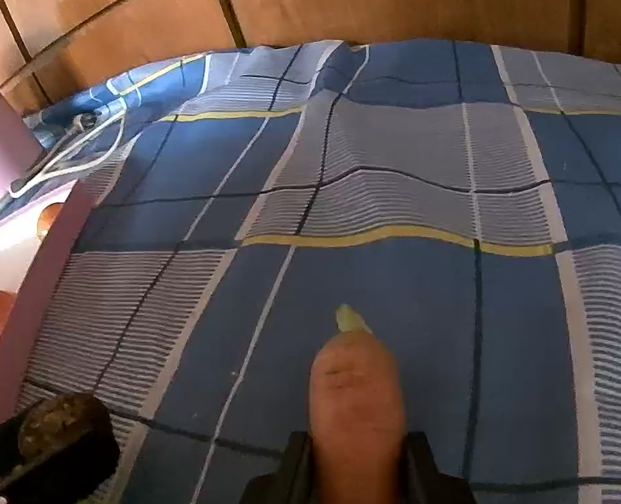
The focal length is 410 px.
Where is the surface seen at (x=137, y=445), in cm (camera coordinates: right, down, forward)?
(-7.5, 7.6, 14.5)

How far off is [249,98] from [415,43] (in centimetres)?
17.9

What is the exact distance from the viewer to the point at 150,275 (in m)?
0.227

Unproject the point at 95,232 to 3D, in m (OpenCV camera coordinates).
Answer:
(-0.169, -0.023, 0.287)

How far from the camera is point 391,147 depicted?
247 mm

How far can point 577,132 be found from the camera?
0.715 feet

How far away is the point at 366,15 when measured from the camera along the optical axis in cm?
40.0

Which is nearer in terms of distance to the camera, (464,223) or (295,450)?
(295,450)

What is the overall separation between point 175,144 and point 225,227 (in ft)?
0.496

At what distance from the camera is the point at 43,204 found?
0.309 metres

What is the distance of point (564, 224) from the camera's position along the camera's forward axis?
16.6 centimetres

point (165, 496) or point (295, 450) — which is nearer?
point (295, 450)

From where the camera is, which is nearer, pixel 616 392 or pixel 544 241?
pixel 616 392

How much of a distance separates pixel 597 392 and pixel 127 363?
203 mm

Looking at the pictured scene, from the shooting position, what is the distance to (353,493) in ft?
0.302

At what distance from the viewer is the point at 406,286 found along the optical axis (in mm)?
172

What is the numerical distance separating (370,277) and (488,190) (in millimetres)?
85

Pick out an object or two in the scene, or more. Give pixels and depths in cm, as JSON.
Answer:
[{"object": "carrot", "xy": [358, 468], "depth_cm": 9.5}]
